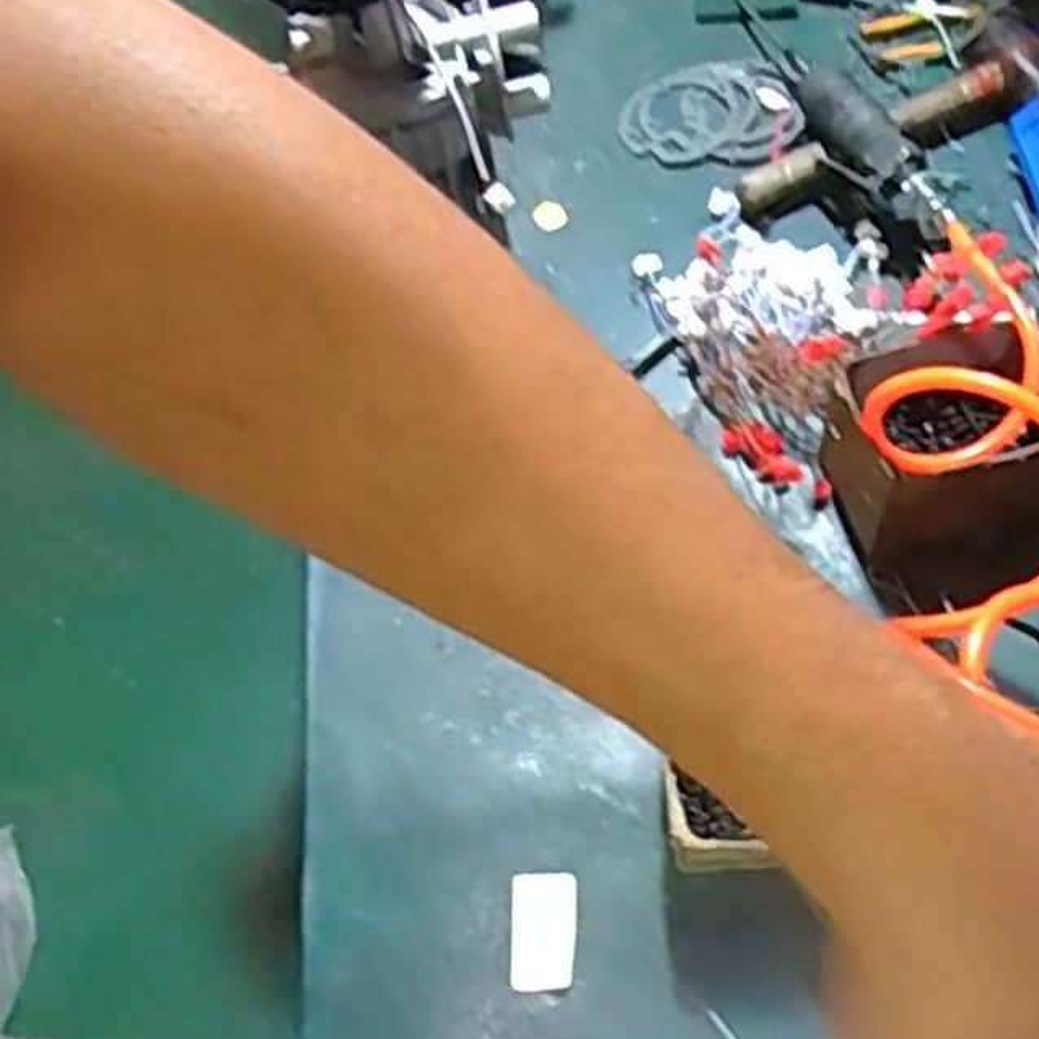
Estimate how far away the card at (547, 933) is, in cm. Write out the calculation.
Edges: (543, 872), (543, 993)
Actual size ≈ 7.0 cm
Apparent size = 993 - 872 = 121 px
Focal length ≈ 1140 px
Distance from the camera = focal length × actual size / apparent size = 1140 × 7.0 / 121 = 66.0 cm
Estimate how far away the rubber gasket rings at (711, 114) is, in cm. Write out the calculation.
Edges: (618, 119), (804, 115)
Actual size ≈ 15.4 cm
Apparent size = √((804 - 618)² + (119 - 115)²) = 186 px
Distance from the camera = focal length × actual size / apparent size = 1140 × 15.4 / 186 = 94.4 cm
